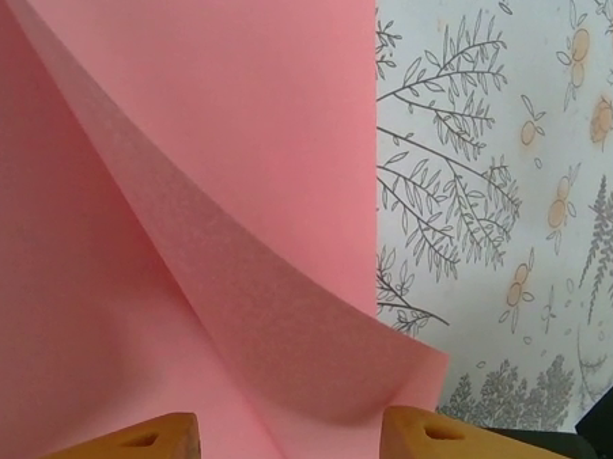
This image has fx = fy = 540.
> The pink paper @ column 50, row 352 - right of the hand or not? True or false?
False.
